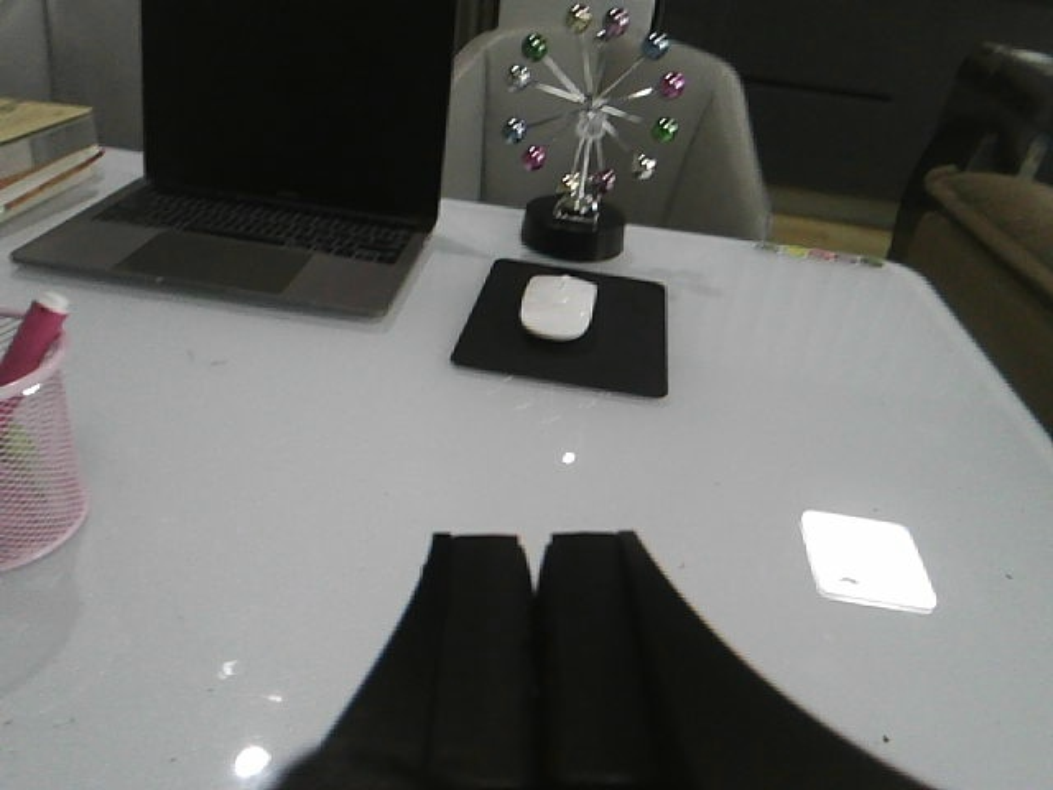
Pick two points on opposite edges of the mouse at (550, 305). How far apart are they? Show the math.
True size ≈ 5.6 cm
Opposite edges: (521, 300), (591, 314)
Size in pixels = √((591 − 521)² + (314 − 300)²) = 71 px
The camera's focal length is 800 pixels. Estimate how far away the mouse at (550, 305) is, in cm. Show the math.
Depth = focal length × true size ÷ size in pixels = 800 × 5.6 ÷ 71 = 63.1 cm
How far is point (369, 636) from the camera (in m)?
0.379
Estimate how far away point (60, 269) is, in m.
0.671
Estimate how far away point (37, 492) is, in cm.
38.2
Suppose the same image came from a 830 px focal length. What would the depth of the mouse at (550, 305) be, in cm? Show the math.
Depth = focal length × true size ÷ size in pixels = 830 × 5.6 ÷ 71 = 65.5 cm
